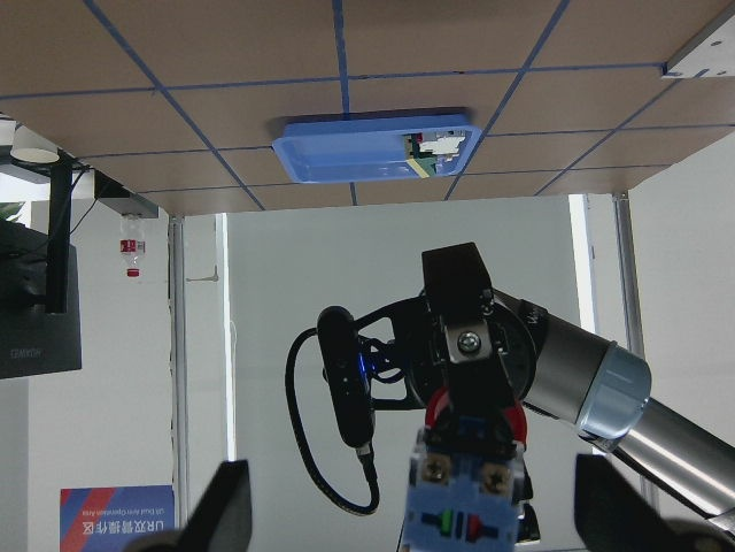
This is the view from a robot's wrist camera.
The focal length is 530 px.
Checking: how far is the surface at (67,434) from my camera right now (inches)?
97.2 inches
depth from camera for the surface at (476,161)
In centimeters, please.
108.2 centimeters
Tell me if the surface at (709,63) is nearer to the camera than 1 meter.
yes
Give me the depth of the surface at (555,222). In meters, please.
2.466 meters
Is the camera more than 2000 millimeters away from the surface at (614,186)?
no
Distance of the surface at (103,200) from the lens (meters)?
1.249 meters
